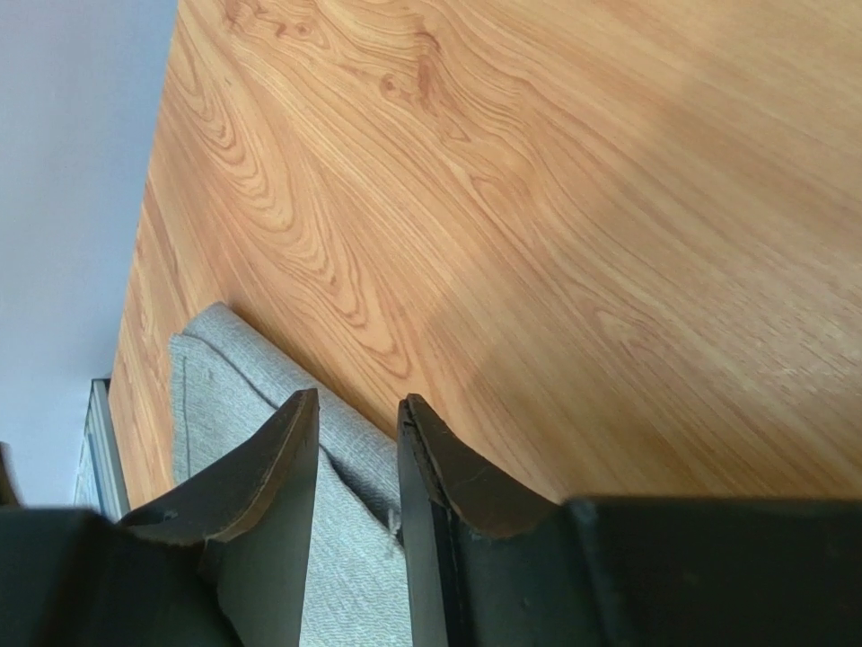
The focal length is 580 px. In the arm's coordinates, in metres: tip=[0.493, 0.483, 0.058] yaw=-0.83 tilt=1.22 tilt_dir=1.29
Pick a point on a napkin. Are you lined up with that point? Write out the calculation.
Napkin: at (222, 390)
Where the gripper would land if lowered vertically: (456, 383)
Offset right in the image: about -0.160 m
Offset up in the image: about -0.011 m
Image right, in the arm's axes = (cos(yaw), sin(yaw)) = (cos(-0.83), sin(-0.83)) = (0.675, -0.738)
Image up, in the arm's axes = (-sin(yaw), cos(yaw)) = (0.738, 0.675)
Move = offset right * image right + offset up * image up = -0.160 * (0.675, -0.738) + (-0.011) * (0.738, 0.675) = (-0.116, 0.111) m
Target = tip + move = (0.493, 0.483) + (-0.116, 0.111) = (0.377, 0.594) m
Length of the move = sqrt((-0.116)^2 + 0.111^2) = 0.161 m
Lined up (within 0.02 m)? 0.161 >= 0.02, so no
